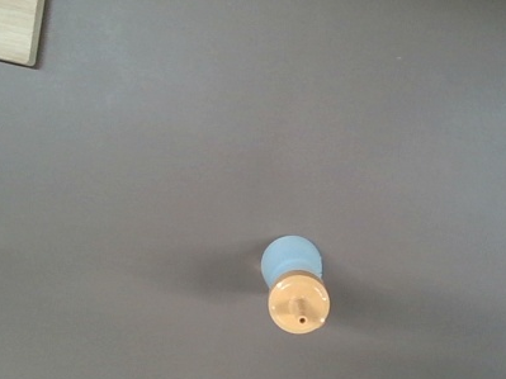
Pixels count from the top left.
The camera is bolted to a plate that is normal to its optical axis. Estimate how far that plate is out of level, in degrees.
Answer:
Around 4 deg
